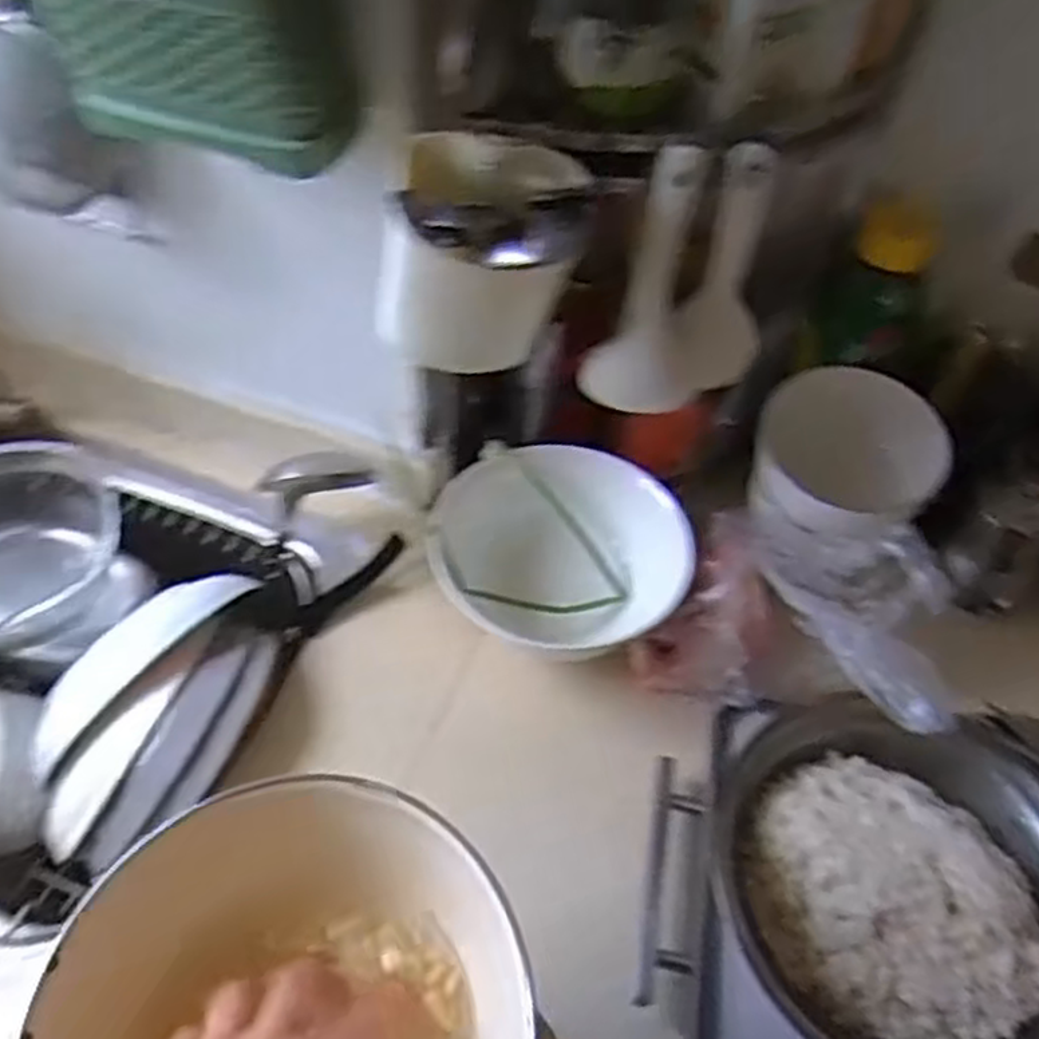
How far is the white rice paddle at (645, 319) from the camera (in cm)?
57.0
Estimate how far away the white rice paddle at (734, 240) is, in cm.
58.4
